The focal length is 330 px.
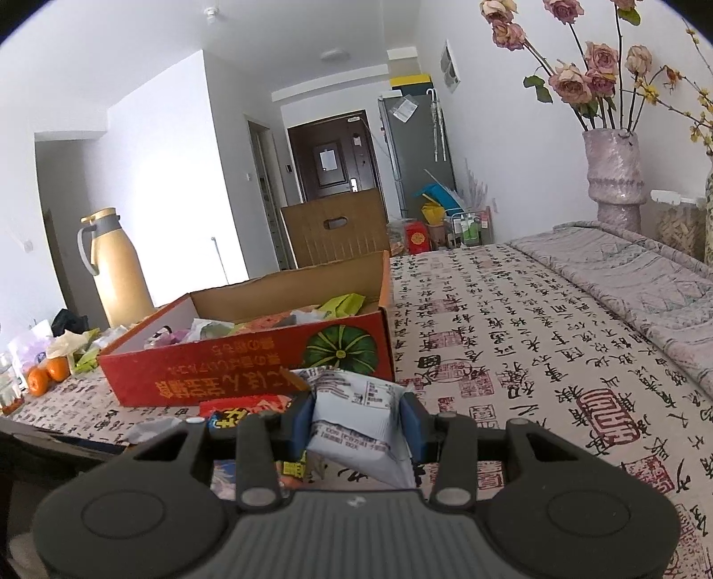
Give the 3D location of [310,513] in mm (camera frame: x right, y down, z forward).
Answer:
(-8, 34, 51)

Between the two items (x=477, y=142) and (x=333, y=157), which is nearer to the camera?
(x=477, y=142)

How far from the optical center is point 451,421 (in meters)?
0.09

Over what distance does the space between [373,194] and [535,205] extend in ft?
2.25

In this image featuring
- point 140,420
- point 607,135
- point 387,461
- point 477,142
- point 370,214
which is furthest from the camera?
point 477,142

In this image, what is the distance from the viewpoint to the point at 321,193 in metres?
4.63

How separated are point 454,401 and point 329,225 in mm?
1126

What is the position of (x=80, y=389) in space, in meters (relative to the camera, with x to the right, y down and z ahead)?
(-0.445, 0.109, 0.387)

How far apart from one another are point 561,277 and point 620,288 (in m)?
0.11

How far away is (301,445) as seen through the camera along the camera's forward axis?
0.10 m

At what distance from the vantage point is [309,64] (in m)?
3.14

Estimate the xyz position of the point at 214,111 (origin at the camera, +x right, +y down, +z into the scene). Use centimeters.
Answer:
(-130.3, -192.2, 237.2)

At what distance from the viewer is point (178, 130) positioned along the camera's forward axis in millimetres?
2380

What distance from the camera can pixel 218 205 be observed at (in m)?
2.65

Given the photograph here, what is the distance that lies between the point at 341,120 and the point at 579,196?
431.9 centimetres

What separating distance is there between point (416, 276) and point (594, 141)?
1.493 feet

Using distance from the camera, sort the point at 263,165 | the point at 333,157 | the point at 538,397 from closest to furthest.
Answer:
the point at 538,397 < the point at 263,165 < the point at 333,157

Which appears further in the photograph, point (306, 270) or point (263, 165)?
point (263, 165)

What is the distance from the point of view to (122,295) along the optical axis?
0.67 metres

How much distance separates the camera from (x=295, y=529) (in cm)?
4.7

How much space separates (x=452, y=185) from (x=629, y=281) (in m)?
2.83

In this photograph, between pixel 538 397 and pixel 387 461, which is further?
pixel 538 397

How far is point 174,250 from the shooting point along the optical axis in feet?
9.32
